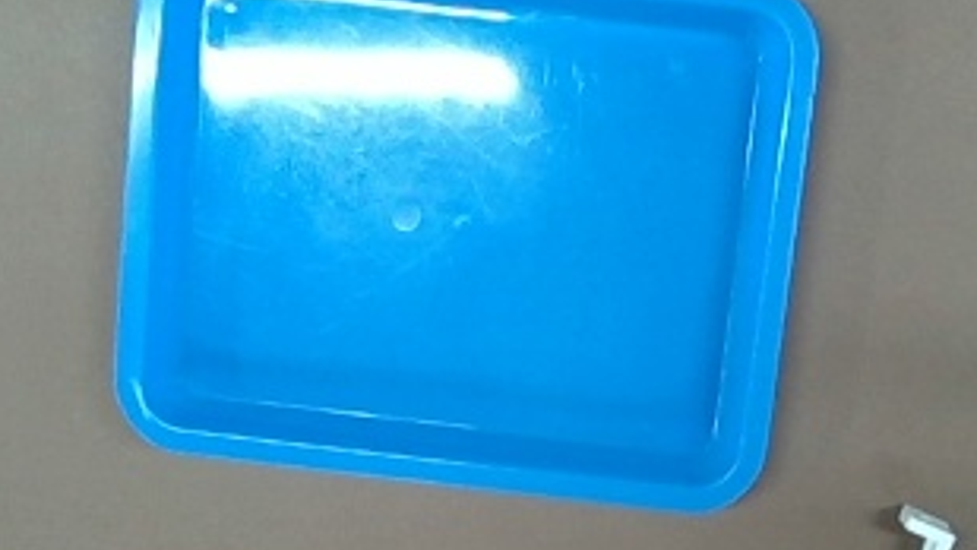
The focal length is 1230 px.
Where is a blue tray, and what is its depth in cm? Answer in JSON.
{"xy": [463, 203], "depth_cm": 63.0}
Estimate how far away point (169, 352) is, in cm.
63.6
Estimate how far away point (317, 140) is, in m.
0.628
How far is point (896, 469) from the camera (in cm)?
64.3
